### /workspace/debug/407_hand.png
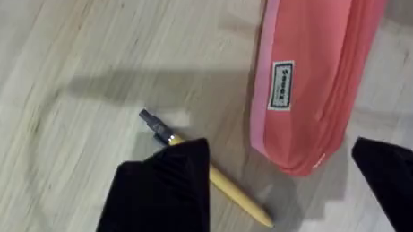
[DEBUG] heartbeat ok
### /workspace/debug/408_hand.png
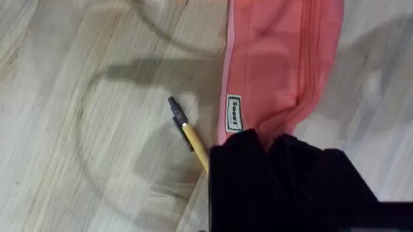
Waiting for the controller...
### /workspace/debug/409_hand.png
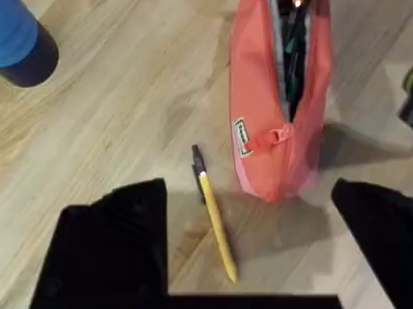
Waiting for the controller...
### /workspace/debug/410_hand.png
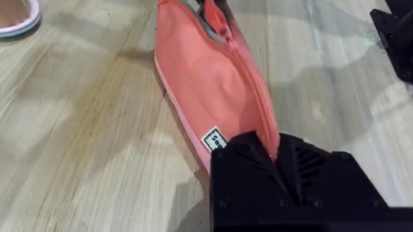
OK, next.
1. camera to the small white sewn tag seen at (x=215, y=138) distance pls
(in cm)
20.3 cm.
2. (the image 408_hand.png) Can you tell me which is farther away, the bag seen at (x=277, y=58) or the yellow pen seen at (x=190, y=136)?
It's the yellow pen.
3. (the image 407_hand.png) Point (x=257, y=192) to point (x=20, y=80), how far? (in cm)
Just about 21.7 cm.
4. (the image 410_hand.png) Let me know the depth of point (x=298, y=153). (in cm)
Close to 16.5 cm.
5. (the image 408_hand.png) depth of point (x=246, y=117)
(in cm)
Maybe 21.3 cm.
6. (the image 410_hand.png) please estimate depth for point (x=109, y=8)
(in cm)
33.8 cm from the camera.
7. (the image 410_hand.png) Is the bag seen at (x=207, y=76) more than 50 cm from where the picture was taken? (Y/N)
N
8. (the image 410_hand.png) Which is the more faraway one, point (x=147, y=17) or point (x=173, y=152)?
It would be point (x=147, y=17).
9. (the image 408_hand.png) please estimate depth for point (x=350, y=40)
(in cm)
It's roughly 26.8 cm from the lens.
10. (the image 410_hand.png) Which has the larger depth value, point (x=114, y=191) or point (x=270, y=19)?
Point (x=270, y=19) is deeper.
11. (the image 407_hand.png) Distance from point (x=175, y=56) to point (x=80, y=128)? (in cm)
I'd say 9.9 cm.
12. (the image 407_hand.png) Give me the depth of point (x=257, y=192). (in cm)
Point (x=257, y=192) sits about 28.0 cm away.
